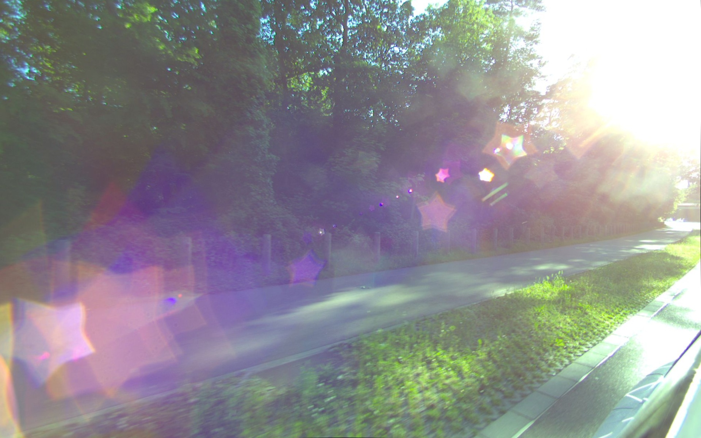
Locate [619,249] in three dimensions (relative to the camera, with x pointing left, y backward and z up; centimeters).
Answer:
(-1212, -1605, -146)

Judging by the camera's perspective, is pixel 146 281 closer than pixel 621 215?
Yes

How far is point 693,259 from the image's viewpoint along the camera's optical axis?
1293cm

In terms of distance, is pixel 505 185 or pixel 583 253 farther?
pixel 505 185

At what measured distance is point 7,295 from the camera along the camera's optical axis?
198 inches

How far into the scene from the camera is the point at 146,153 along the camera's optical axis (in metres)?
16.3

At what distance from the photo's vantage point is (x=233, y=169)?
950cm

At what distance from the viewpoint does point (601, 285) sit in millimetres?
7443

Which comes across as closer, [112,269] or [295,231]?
[112,269]

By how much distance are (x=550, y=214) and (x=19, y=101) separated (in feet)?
77.9

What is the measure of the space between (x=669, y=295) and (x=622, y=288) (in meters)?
0.76

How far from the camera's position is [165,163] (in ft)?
44.0

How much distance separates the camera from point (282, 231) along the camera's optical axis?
349 inches

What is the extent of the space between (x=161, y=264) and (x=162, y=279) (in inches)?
26.5

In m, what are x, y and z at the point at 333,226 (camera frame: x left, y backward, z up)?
(0.41, -12.40, -0.40)

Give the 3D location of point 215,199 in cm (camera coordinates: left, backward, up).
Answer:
(530, -1471, 59)

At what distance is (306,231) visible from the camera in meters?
9.68

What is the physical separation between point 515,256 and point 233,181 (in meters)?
9.45

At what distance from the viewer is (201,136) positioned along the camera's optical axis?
15.6 m

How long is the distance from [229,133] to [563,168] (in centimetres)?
2527

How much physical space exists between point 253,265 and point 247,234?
97 centimetres

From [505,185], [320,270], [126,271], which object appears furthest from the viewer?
[505,185]

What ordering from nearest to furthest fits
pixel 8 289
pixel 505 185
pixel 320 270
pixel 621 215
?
pixel 8 289 → pixel 320 270 → pixel 505 185 → pixel 621 215
